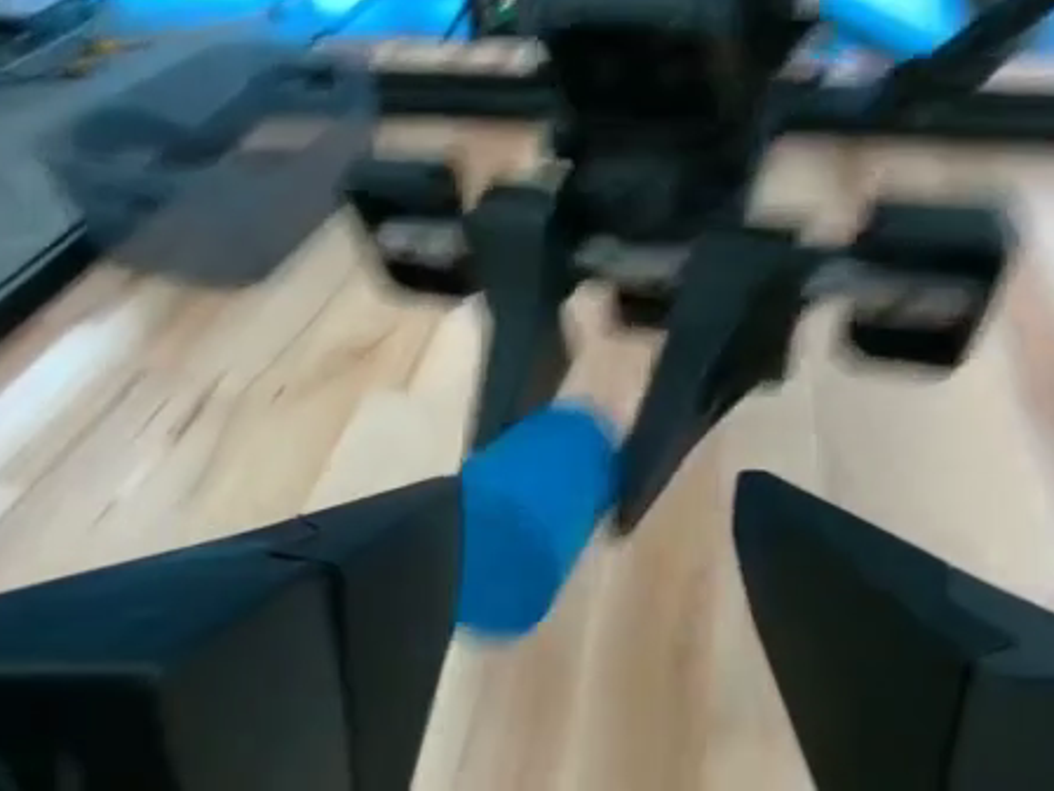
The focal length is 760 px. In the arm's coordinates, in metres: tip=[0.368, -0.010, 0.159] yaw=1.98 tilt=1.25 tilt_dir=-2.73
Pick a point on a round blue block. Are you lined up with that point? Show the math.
Round blue block: pixel (543, 475)
Going straight down, the gripper lands: below the image
Error right in the image ≈ -0.007 m
Error up in the image ≈ 0.031 m
Image right, in the arm's axes = (cos(yaw), sin(yaw)) = (cos(1.98), sin(1.98)) = (-0.398, 0.917)
Image up, in the arm's axes = (-sin(yaw), cos(yaw)) = (-0.917, -0.398)
Move = error right * image right + error up * image up = -0.007 * (-0.398, 0.917) + 0.031 * (-0.917, -0.398) = (-0.026, -0.019) m
New position = tip + move = (0.368, -0.010) + (-0.026, -0.019) = (0.342, -0.029) m
Length of the move = sqrt((-0.026)^2 + (-0.019)^2) = 0.032 m
Lined up (within 0.02 m)? 0.032 >= 0.02, so no
